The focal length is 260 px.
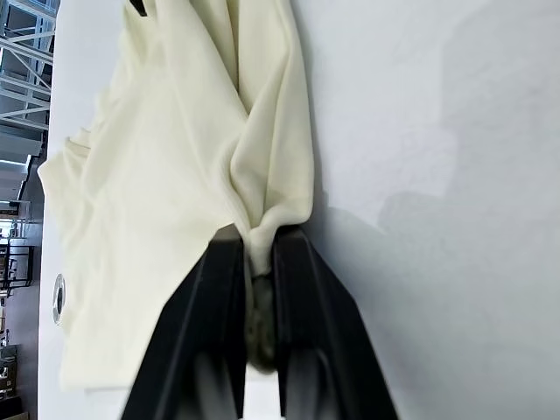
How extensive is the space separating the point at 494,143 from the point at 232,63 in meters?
0.098

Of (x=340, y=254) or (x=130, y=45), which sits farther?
(x=130, y=45)

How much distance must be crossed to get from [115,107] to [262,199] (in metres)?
0.183

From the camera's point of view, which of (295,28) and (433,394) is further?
(295,28)

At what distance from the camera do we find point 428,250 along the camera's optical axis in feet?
0.228

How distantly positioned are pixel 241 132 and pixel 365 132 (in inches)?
1.73

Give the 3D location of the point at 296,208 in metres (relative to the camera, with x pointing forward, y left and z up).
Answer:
(0.084, -0.005, 0.004)

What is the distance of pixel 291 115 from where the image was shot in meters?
0.088

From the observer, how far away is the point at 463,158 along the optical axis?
6.5 cm

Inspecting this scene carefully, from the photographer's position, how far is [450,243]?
0.219 feet

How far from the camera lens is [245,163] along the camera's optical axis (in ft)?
0.296

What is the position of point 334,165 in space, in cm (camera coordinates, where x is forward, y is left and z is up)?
(8.7, -1.8, 1.8)

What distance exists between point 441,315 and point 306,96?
0.252 feet

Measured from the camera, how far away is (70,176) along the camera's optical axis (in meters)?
0.275

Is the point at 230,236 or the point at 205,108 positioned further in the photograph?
the point at 205,108

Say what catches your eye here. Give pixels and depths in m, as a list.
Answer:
- T-shirt [263,175]: 0.089 m

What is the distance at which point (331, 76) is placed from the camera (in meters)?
0.091

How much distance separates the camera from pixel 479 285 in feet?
0.207
